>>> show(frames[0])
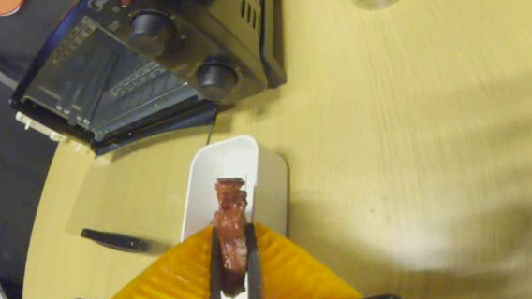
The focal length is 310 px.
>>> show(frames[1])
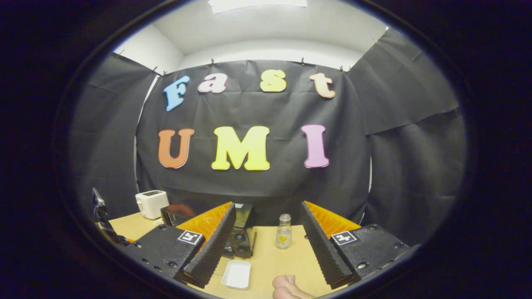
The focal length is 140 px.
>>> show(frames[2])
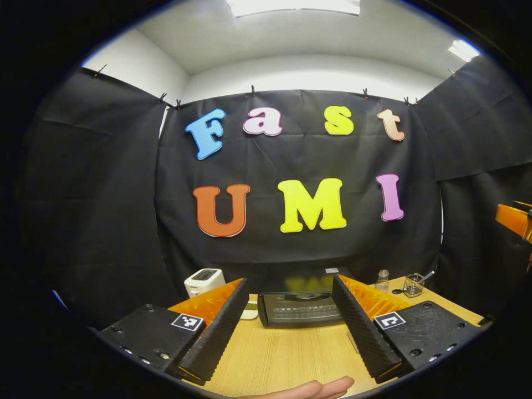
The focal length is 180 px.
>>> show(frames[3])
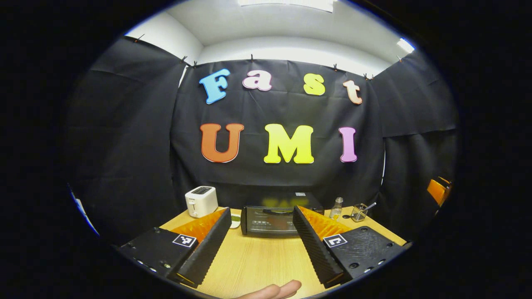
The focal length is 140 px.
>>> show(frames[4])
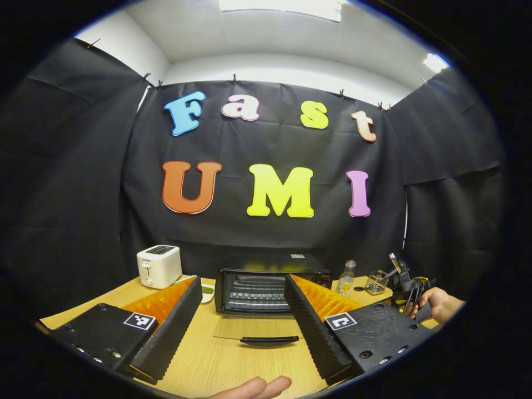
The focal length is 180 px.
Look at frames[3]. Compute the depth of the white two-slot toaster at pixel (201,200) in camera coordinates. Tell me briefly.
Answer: 21.6 in, roughly.
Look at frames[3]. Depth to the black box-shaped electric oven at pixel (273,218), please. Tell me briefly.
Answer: Depth: 17.9 in.
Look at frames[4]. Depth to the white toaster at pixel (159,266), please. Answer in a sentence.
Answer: I'd estimate 18.8 in.
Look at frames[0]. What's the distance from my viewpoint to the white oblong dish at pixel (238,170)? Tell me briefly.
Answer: Around 9.9 in.
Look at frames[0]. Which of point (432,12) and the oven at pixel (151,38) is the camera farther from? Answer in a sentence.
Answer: Point (432,12) is more distant.
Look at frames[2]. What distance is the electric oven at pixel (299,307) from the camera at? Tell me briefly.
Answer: Close to 17.2 in.
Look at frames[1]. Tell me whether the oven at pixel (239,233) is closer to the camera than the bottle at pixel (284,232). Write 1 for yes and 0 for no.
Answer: 1
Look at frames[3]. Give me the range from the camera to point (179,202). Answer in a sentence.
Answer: It's about 31.6 in away.
